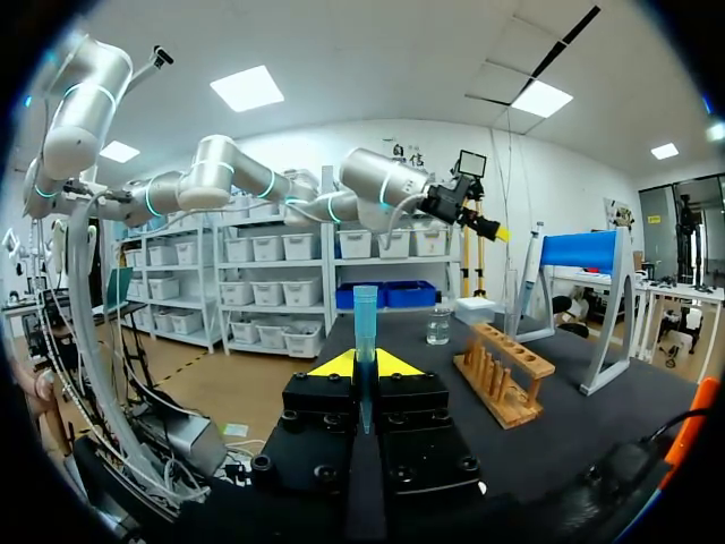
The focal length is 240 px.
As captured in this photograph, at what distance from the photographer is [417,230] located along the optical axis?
194.3 cm

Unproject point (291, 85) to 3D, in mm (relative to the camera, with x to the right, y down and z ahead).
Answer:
(-739, -1751, 1767)

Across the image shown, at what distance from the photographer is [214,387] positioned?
144.1 centimetres

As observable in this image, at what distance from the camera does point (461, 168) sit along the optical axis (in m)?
1.734

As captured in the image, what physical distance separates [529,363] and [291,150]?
2974mm

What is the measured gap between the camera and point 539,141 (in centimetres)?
246.2

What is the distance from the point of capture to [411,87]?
1894 millimetres

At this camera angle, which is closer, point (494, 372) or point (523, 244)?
point (494, 372)

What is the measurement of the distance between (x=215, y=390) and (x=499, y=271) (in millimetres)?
3076

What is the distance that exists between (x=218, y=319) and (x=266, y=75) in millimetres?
2621

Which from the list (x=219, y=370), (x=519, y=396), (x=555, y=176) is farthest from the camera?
(x=555, y=176)

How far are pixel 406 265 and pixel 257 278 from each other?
1.687 m

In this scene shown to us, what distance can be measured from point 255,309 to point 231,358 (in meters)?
0.614

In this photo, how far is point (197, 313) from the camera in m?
2.390

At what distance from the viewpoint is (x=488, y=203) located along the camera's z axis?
249.6cm

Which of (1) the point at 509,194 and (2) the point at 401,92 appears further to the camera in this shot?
(1) the point at 509,194

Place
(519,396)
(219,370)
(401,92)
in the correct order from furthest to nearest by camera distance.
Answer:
(401,92), (219,370), (519,396)

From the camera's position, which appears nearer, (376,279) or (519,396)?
(519,396)

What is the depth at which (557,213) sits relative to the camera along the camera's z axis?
2484mm

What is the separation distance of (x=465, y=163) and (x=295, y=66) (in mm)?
1719

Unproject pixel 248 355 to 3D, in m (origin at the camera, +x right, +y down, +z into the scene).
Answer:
(-1.223, 0.933, 2.123)

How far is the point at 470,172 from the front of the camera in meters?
1.775

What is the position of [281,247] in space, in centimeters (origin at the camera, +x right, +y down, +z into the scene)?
(-80.9, -16.2, 215.4)
